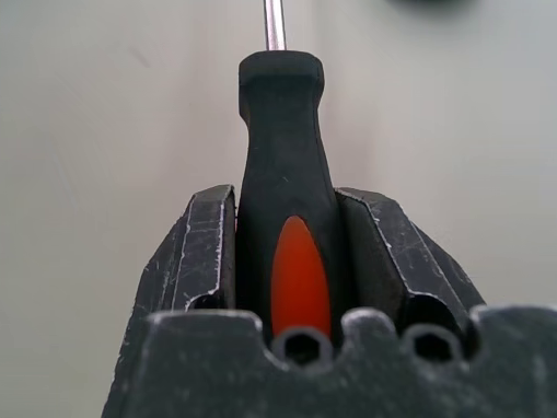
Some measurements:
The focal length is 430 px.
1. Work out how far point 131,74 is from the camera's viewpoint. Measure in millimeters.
approximately 150 mm
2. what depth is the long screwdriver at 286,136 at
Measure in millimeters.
approximately 97 mm
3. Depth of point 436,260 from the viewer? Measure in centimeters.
approximately 7.0 cm
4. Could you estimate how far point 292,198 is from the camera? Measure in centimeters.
approximately 8.8 cm
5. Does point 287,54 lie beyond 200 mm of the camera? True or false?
false
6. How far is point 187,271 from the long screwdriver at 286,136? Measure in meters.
approximately 0.044 m
